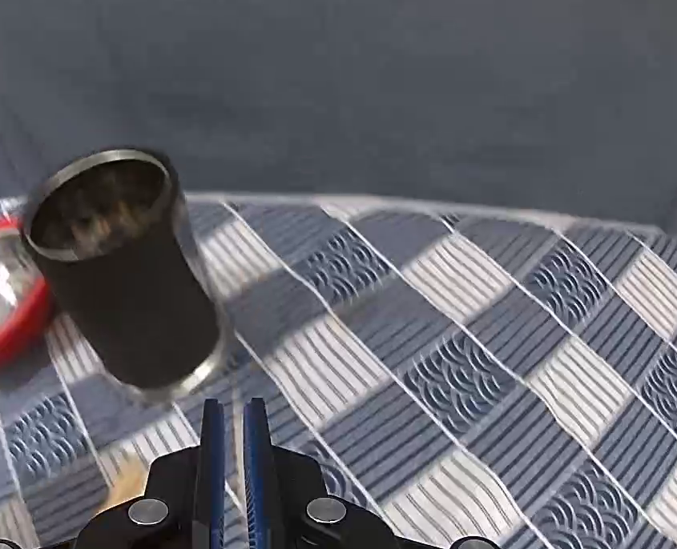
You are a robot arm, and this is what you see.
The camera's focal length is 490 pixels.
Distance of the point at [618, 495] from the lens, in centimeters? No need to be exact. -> Close to 30 cm.
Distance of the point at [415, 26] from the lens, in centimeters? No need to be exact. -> Close to 35 cm.
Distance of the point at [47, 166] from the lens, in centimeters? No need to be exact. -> Close to 50 cm.
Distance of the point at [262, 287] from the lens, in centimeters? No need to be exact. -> Close to 43 cm.
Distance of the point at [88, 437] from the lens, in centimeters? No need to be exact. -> Close to 34 cm.
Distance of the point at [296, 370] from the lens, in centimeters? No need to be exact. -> Close to 38 cm.
